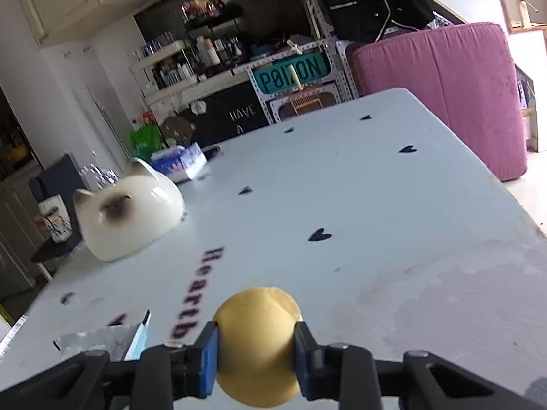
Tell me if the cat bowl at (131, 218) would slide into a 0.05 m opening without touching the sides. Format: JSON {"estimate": false}
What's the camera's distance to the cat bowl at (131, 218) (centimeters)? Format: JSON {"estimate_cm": 51.0}
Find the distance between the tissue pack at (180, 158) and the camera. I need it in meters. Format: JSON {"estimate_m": 0.703}
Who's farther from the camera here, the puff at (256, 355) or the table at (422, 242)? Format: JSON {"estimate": "table"}
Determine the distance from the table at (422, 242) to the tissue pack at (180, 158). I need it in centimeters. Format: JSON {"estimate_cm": 52.3}
